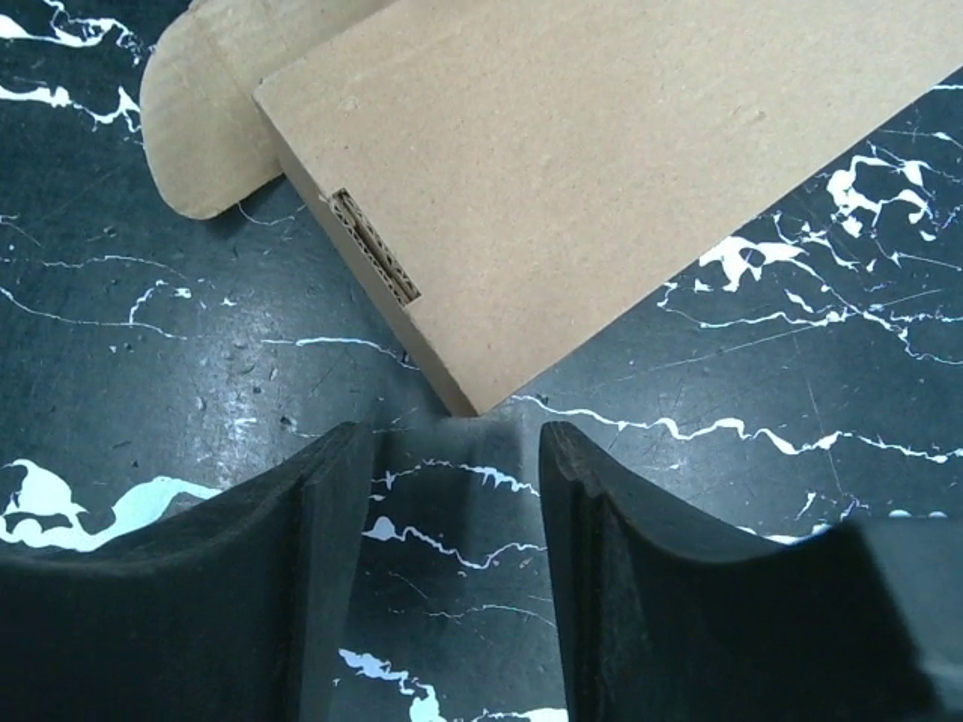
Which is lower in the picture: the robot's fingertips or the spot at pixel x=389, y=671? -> the spot at pixel x=389, y=671
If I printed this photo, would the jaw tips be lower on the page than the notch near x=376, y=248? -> yes
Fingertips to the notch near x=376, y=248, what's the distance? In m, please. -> 0.049 m
